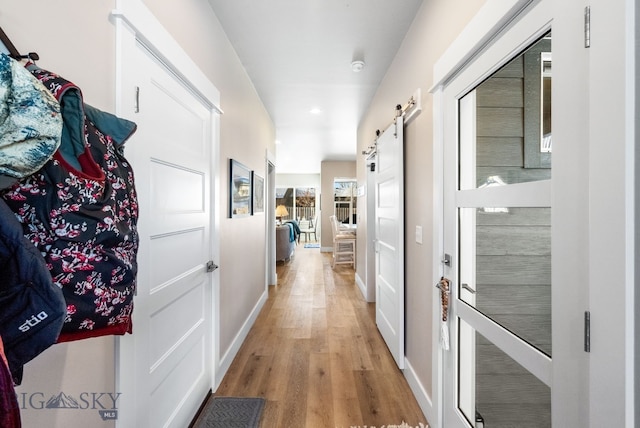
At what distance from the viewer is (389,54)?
97.3 inches

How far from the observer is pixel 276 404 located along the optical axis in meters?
1.85

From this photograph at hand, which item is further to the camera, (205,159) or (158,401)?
(205,159)

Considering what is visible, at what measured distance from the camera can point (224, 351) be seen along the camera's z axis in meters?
2.20

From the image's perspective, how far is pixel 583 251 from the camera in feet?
2.57

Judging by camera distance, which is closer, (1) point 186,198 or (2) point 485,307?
(2) point 485,307

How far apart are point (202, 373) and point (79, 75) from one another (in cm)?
175

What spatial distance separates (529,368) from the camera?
3.28 ft

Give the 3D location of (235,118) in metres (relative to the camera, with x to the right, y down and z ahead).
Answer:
(-0.74, -0.84, 2.47)

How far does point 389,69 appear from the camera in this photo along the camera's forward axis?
270cm

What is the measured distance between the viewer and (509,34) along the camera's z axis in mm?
1066

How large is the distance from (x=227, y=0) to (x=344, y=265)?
5322 millimetres

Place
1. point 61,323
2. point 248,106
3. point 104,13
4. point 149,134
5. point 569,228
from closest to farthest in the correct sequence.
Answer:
point 61,323, point 569,228, point 104,13, point 149,134, point 248,106

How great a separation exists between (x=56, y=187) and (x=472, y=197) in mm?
1448

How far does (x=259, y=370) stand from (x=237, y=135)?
1.98 metres

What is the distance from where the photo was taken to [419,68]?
1940mm

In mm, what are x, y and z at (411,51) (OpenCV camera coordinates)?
(678, -1204, 2094)

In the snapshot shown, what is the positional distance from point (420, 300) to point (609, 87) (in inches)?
60.2

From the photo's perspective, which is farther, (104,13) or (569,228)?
(104,13)

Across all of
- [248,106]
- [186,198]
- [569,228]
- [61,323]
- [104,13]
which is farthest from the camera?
[248,106]

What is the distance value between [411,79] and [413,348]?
198 centimetres

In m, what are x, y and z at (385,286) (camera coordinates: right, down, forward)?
(0.64, 0.71, 2.75)

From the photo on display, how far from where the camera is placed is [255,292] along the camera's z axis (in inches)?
129
